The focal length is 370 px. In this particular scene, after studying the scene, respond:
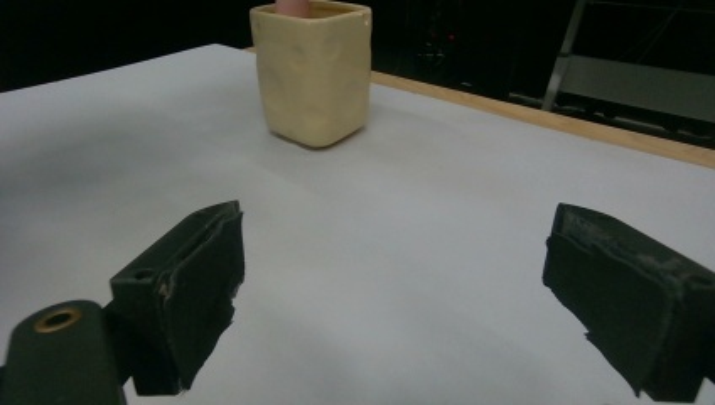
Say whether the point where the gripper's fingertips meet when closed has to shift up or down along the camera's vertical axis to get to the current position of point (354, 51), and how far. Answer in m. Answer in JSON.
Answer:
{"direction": "up", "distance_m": 0.133}

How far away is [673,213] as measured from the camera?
264 millimetres

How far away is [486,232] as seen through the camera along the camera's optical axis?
0.248 meters

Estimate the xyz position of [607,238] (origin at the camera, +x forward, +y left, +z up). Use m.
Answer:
(0.073, -0.050, -0.007)

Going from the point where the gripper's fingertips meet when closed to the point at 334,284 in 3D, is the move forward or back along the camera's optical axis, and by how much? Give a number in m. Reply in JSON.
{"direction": "forward", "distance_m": 0.099}

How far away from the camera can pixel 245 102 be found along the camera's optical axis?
1.406 ft

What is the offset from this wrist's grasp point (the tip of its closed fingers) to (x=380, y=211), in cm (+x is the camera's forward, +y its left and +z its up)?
(15.3, -0.8, -0.1)

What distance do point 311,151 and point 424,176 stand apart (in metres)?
0.106

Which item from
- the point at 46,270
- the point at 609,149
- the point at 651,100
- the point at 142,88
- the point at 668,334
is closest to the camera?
the point at 668,334

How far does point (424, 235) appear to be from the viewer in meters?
0.245

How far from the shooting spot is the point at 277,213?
10.38 inches

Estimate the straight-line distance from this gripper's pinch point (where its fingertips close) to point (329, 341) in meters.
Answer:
0.096

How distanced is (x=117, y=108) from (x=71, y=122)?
0.047 meters

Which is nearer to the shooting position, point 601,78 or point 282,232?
point 282,232

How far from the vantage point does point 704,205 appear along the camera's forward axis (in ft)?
0.894

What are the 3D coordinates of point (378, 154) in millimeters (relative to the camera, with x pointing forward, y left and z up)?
(331, -20, 43)

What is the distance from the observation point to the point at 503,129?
37.5 centimetres

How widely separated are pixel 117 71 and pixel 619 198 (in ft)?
2.049

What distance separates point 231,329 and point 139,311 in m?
0.135

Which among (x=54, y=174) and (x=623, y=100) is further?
(x=623, y=100)

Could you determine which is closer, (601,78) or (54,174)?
(54,174)

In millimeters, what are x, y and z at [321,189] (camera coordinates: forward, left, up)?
(287, 28, 9)

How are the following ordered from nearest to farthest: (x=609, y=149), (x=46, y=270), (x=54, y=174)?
(x=46, y=270)
(x=54, y=174)
(x=609, y=149)

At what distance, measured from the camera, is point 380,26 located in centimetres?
160.0

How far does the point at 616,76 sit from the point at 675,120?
0.282m

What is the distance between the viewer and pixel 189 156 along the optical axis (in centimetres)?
32.8

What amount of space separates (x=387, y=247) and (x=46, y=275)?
0.669ft
